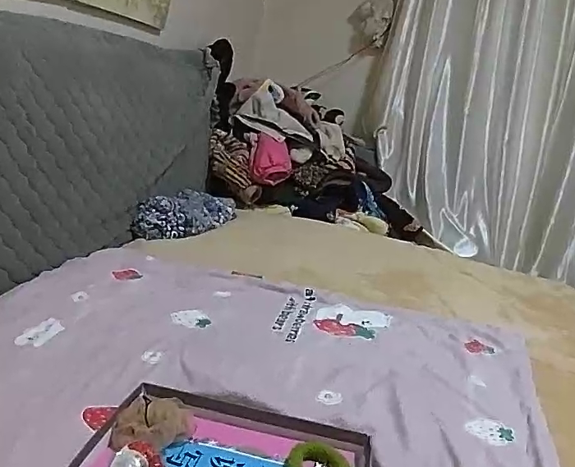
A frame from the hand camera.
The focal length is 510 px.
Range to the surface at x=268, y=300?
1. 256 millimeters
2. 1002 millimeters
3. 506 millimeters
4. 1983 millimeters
2. 1002 millimeters
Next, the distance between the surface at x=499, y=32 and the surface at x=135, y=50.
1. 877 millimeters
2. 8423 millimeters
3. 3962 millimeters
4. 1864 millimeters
4. 1864 millimeters
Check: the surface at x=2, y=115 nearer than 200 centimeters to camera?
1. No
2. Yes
2. Yes
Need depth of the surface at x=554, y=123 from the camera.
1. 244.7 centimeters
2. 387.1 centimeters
1. 244.7 centimeters
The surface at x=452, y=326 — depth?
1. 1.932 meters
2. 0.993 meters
2. 0.993 meters
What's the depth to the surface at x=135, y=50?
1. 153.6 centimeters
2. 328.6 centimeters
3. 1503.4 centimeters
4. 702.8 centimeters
1. 153.6 centimeters
